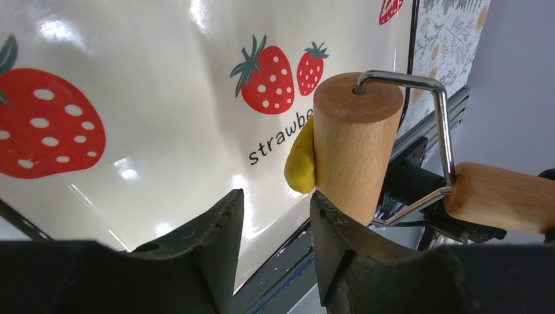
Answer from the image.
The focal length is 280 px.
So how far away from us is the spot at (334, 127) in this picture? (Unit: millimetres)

approx. 123 mm

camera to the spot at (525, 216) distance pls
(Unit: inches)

approx. 4.8 in

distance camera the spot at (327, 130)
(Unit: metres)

approx. 0.127 m

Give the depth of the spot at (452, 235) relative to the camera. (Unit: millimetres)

approx. 365 mm

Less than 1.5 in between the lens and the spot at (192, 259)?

no

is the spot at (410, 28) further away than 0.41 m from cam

no

